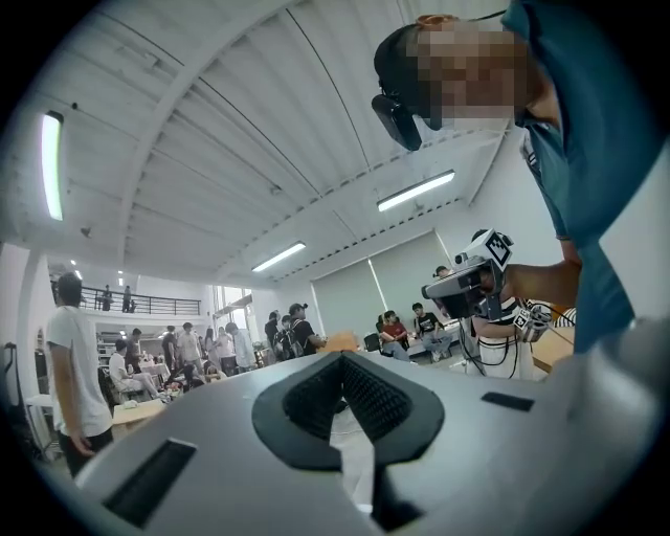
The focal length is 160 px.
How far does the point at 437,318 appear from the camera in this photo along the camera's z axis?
2.84 m

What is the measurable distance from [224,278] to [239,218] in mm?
1898

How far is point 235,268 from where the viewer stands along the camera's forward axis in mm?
2698

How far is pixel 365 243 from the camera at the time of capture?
12.434 ft

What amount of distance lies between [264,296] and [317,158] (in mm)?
4446

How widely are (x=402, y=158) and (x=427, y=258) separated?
237.5 centimetres

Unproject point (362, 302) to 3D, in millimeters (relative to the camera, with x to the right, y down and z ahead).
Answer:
(647, 779, 3820)

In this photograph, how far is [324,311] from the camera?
4151 millimetres

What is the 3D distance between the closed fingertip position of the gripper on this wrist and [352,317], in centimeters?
393.9

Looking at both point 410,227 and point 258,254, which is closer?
point 258,254

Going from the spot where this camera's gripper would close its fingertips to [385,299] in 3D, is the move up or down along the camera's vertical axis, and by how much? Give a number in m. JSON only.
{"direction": "down", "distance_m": 0.644}

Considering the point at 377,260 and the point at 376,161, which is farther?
the point at 377,260

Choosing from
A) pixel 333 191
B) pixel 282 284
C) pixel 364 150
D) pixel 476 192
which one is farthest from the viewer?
pixel 282 284

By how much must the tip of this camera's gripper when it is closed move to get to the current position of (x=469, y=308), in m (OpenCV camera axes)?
(0.247, 0.019, 0.137)

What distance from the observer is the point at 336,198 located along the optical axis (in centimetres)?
202.7

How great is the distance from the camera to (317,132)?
3.910 feet

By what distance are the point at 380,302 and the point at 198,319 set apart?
5987 millimetres

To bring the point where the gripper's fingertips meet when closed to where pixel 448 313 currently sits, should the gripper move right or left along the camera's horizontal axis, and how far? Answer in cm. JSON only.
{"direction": "right", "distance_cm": 21.5}

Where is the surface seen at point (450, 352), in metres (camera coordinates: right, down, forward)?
(2.068, 1.486, 2.315)

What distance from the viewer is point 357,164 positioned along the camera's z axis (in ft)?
5.49

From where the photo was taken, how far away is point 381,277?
3.70 m

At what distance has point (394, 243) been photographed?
3540mm

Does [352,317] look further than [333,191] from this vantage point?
Yes

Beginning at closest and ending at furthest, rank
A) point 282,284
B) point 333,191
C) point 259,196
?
1. point 259,196
2. point 333,191
3. point 282,284

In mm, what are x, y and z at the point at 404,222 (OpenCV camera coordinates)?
(1593, -1125, 3451)

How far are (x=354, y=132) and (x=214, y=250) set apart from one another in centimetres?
269.4

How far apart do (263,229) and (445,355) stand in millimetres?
3744
